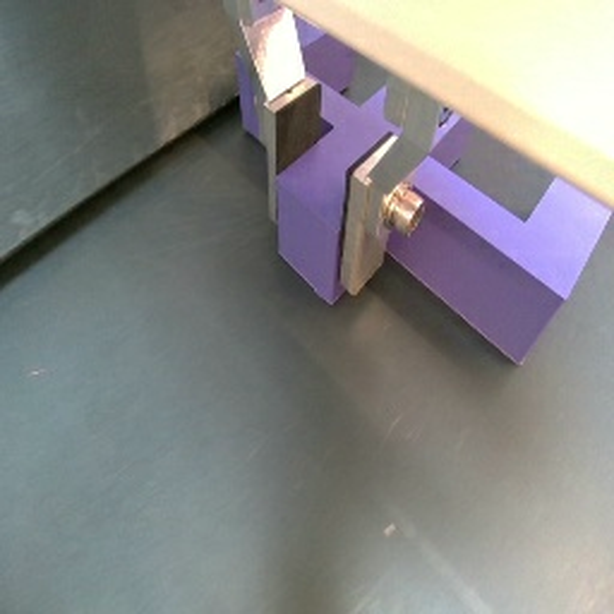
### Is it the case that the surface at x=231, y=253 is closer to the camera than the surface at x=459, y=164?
yes

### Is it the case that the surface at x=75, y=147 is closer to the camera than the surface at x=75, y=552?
no

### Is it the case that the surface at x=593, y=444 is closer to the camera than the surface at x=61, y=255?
yes

